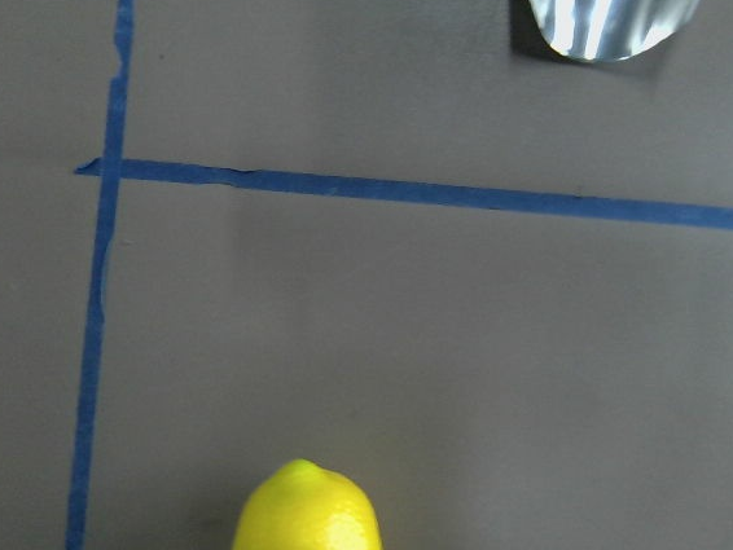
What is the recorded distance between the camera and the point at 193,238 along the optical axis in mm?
304

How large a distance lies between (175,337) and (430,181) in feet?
0.491

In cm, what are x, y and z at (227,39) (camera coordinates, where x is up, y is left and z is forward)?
(11.8, 7.0, 30.2)

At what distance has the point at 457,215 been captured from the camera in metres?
0.291

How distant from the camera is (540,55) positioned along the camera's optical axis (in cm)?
28.7

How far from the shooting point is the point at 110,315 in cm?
30.8

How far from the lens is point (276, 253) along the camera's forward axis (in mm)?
300

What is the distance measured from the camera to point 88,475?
12.12 inches

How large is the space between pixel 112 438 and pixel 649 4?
13.08 inches

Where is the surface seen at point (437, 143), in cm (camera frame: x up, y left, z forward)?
(6.4, -3.4, 29.2)

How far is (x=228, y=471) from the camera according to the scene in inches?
11.84

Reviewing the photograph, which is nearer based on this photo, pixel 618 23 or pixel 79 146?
pixel 618 23

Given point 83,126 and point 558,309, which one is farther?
point 83,126

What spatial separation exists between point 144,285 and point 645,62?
0.268 m

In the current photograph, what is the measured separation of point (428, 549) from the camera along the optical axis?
11.42 inches

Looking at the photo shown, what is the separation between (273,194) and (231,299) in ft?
0.186

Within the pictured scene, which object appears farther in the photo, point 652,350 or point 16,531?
point 16,531

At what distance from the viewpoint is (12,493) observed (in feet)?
1.023

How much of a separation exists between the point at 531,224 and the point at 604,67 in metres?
0.082

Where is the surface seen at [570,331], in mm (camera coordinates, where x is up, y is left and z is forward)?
(-27, -98, 285)

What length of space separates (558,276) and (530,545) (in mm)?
130
